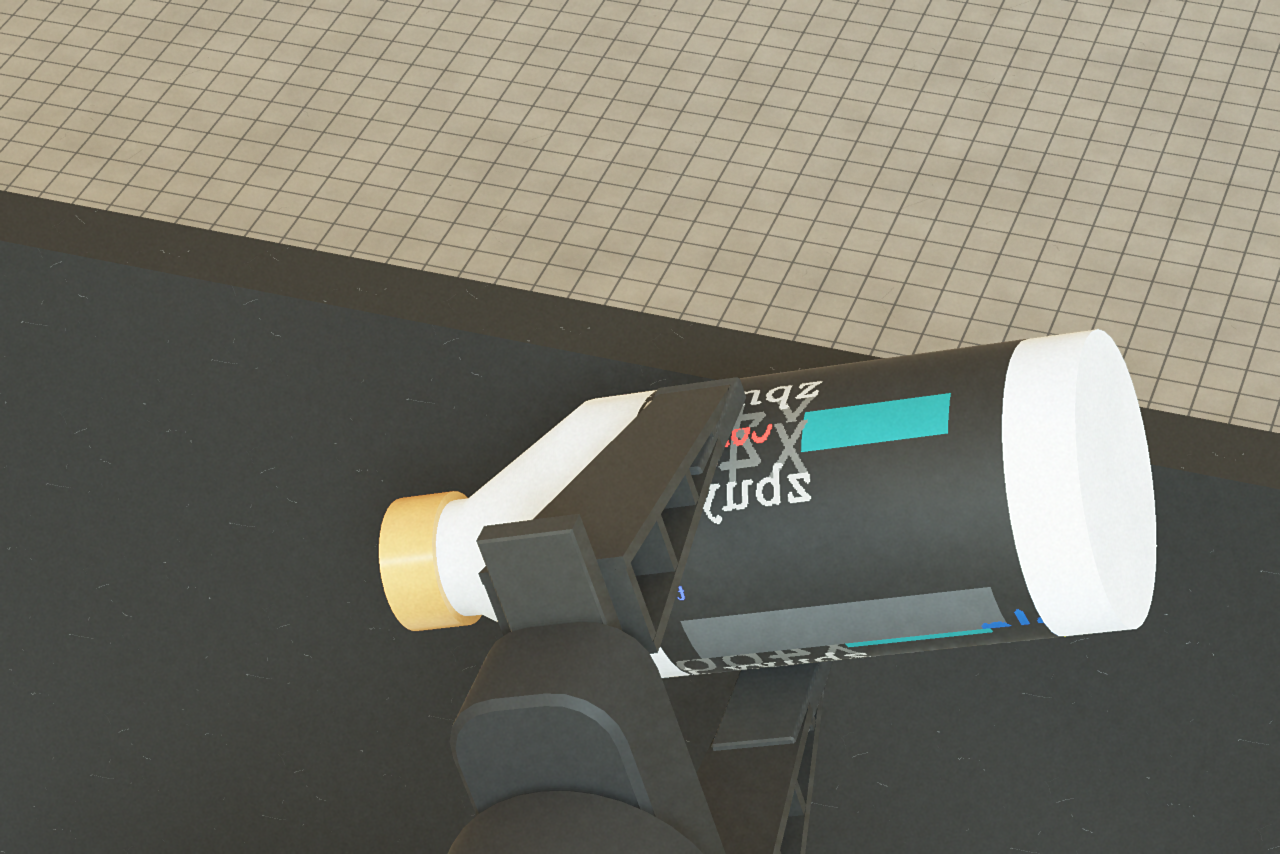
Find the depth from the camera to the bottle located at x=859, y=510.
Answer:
I'd estimate 68.7 centimetres.
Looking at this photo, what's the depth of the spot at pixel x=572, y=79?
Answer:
I'd say 289.6 centimetres.
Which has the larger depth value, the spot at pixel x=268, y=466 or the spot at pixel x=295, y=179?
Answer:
the spot at pixel x=295, y=179
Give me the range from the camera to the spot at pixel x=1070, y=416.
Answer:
67.3 centimetres or so.
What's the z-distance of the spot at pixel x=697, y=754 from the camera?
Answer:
The camera is 85.6 centimetres from the spot at pixel x=697, y=754.
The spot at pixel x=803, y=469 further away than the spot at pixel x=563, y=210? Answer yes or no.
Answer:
no
